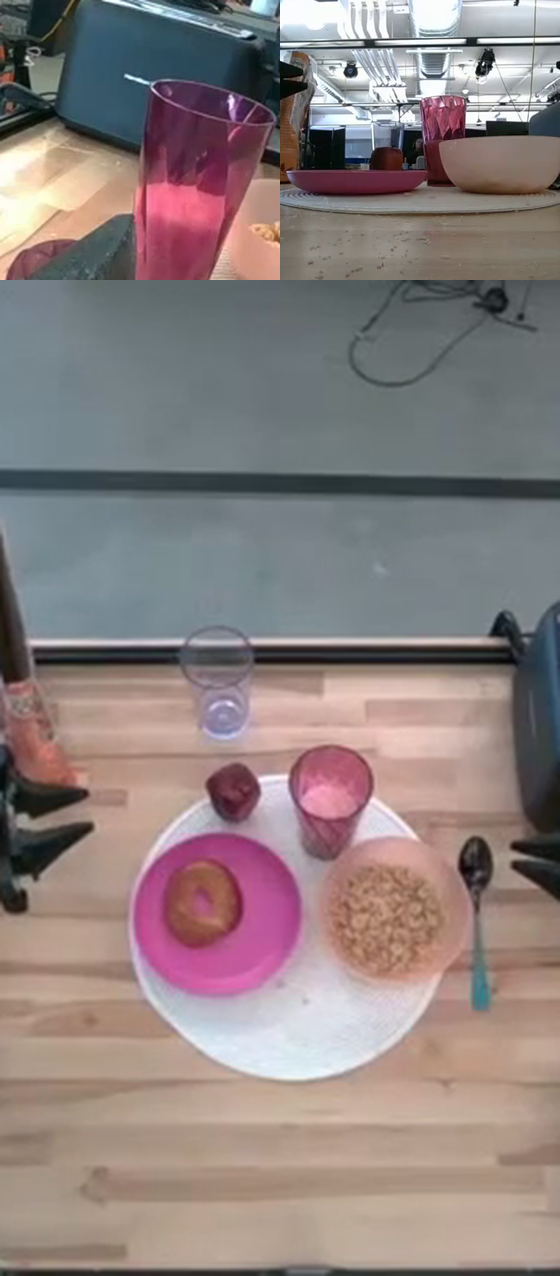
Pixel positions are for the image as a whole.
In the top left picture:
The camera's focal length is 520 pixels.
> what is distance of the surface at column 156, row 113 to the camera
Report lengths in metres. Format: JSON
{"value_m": 0.335}
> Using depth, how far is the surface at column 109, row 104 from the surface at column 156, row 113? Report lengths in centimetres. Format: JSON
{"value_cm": 32.1}
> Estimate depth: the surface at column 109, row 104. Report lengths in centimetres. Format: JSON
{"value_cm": 65.1}
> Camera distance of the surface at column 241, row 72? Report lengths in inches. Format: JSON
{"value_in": 23.4}
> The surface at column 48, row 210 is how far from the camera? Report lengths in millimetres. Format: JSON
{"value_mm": 489}
